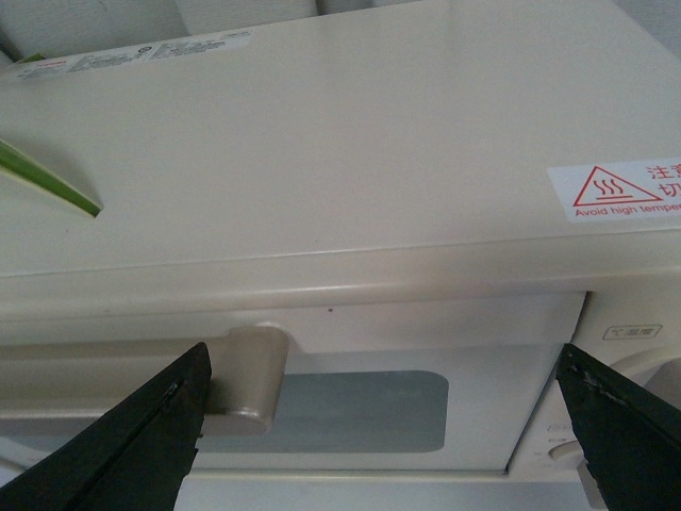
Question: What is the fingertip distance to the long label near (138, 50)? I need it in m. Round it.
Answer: about 0.24 metres

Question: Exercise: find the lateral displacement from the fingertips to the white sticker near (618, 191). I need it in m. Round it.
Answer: right: 0.07 metres

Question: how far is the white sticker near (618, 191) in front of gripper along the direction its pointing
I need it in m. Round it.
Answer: about 0.03 metres

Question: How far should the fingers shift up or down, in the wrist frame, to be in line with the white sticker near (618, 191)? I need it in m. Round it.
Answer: up: 0.03 metres

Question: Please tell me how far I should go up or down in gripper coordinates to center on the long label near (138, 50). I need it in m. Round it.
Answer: up: 0.05 metres

